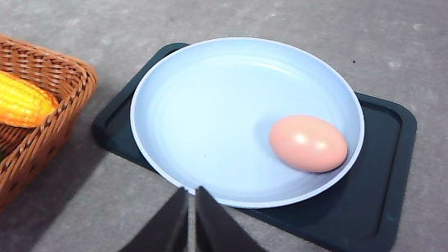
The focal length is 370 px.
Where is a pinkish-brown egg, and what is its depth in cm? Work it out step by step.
Position in the image: (307, 142)
Endpoints: (270, 144), (347, 144)
Span in pixels = 347 - 270 = 77 px
True span ≈ 5.7 cm
Distance = focal length · true span / span in pixels = 370 · 5.7 / 77 = 27.4 cm
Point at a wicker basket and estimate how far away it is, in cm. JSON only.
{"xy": [43, 75], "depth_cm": 35.6}
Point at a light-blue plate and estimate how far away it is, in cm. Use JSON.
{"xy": [208, 109], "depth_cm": 35.6}
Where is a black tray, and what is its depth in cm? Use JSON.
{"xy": [382, 192], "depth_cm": 29.3}
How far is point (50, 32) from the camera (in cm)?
47.7
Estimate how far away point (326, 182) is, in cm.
27.2
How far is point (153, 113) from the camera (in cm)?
34.5
